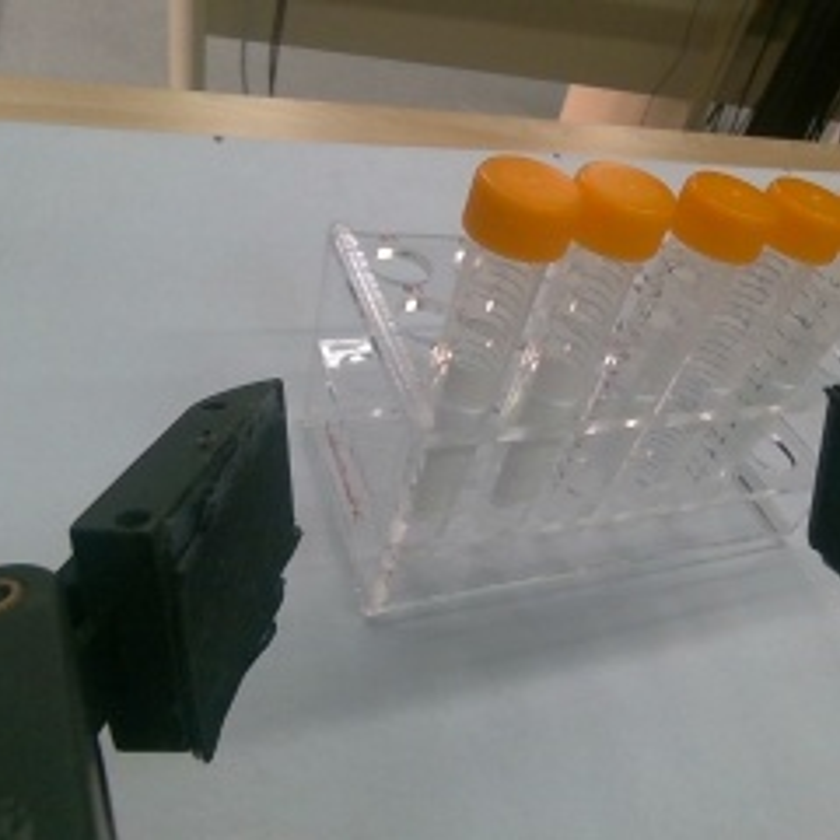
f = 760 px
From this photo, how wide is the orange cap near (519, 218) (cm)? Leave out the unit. 2.0
